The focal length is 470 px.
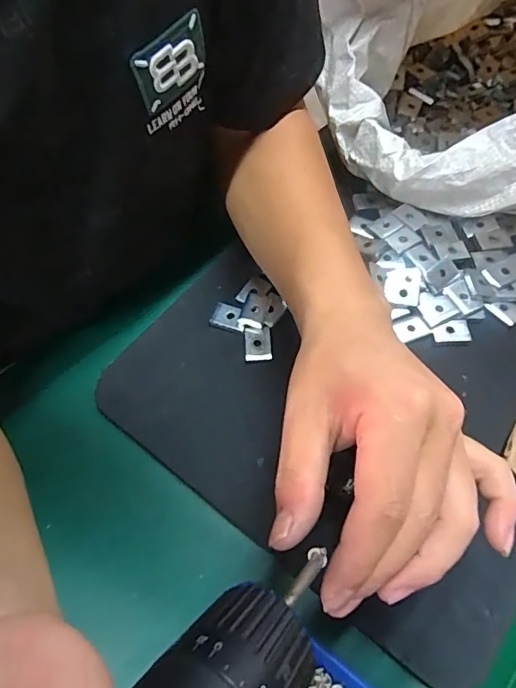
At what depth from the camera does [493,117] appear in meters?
0.484

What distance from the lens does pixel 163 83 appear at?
9.36 inches

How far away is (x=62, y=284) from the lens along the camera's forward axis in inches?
11.68

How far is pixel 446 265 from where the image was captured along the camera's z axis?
38.2 centimetres

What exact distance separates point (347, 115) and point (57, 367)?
0.308 m

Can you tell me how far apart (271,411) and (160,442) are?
0.079m

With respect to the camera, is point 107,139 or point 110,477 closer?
point 107,139

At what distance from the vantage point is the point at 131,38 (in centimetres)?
21.3

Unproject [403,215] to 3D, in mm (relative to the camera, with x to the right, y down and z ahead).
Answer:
(127, -112, 412)

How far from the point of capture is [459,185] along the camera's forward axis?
38.2cm

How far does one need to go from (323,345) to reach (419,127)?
13.84 inches

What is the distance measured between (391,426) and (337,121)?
0.314 meters

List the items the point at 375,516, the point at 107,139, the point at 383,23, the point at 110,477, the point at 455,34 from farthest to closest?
1. the point at 455,34
2. the point at 383,23
3. the point at 110,477
4. the point at 107,139
5. the point at 375,516

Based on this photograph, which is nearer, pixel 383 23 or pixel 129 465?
pixel 129 465

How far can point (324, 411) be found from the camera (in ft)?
0.675

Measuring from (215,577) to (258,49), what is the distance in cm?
31.6

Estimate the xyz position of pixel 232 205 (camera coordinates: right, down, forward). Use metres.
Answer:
(-0.019, -0.104, 0.354)

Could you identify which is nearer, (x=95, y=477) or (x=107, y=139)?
(x=107, y=139)

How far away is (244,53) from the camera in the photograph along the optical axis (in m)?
0.273

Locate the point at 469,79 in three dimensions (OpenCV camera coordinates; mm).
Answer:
(220, -276, 492)

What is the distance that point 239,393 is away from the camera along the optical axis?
0.341 m

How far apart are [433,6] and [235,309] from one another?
329 mm

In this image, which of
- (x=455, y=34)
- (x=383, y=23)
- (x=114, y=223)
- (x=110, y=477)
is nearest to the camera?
(x=114, y=223)
